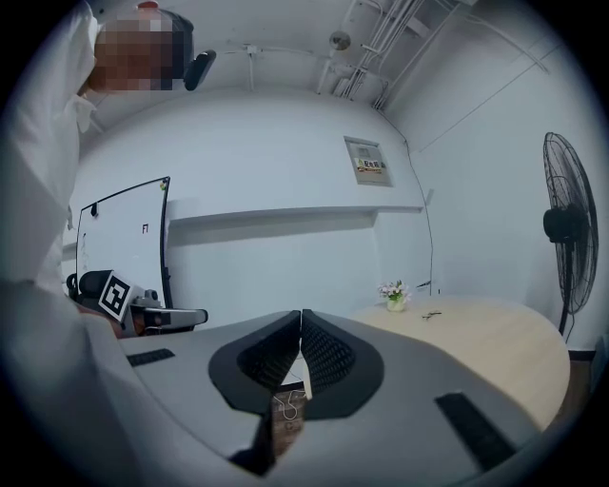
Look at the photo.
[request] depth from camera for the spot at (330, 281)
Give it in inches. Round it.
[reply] 43 in.
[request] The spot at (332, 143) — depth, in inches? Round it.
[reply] 46 in.
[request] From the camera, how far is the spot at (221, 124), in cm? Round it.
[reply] 96 cm.
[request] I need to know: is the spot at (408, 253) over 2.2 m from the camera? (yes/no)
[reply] No.
